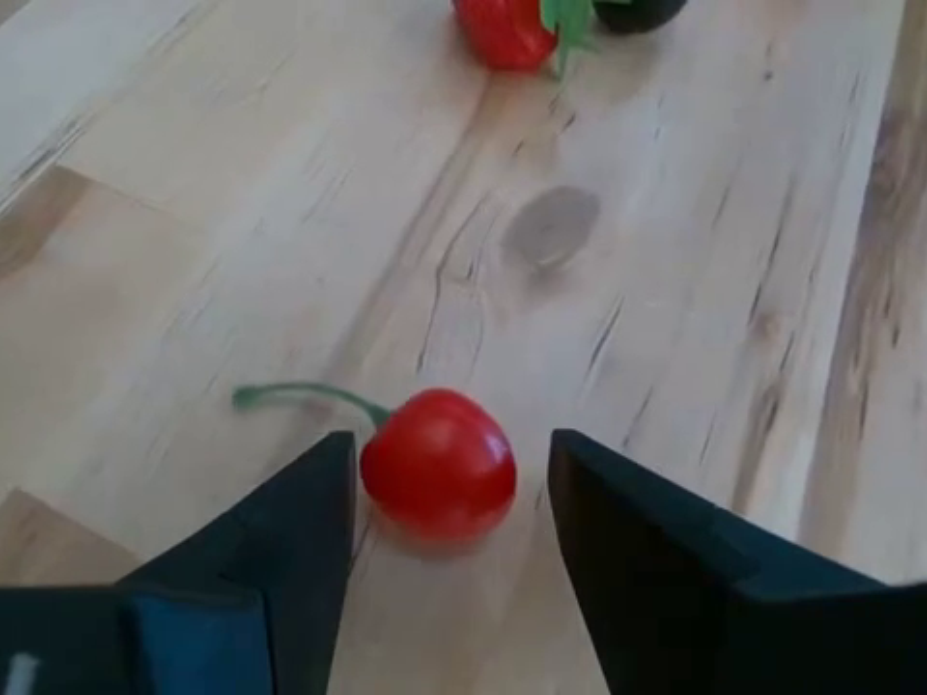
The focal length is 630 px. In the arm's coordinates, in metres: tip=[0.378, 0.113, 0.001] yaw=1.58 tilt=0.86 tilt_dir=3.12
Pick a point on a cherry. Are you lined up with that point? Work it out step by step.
Cherry: at (437, 460)
Going straight down, the gripper lands at: (460, 459)
Error right in the picture ~ -0.005 m
Error up in the picture ~ -0.004 m
Picture right, in the arm's axes = (cos(yaw), sin(yaw)) = (cos(1.58), sin(1.58)) = (-0.009, 1.000)
Picture up, in the arm's axes = (-sin(yaw), cos(yaw)) = (-1.000, -0.009)
Move = error right * picture right + error up * picture up = -0.005 * (-0.009, 1.000) + (-0.004) * (-1.000, -0.009) = (0.004, -0.005) m
Target = tip + move = (0.378, 0.113) + (0.004, -0.005) = (0.382, 0.108) m
Length of the move = sqrt(0.004**2 + (-0.005)**2) = 0.006 m
Lined up (within 0.02 m)? 0.006 < 0.02, so yes
